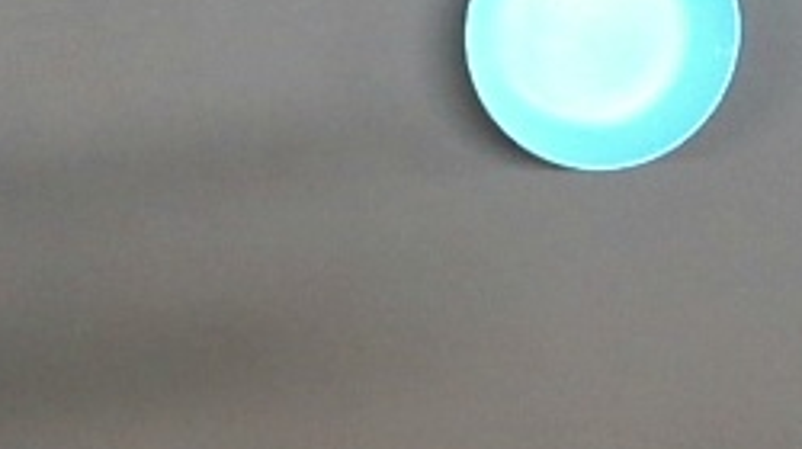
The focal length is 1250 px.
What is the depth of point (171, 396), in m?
0.616
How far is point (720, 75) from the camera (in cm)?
55.7
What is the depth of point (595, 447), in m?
0.615
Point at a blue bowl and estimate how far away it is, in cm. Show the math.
Pixel: (604, 36)
Edge pixels: (463, 33), (742, 33)
Size in the image = 742 − 463 = 279 px
Physical size ≈ 12.5 cm
Distance = focal length × physical size / size in the image = 1250 × 12.5 / 279 = 56.0 cm
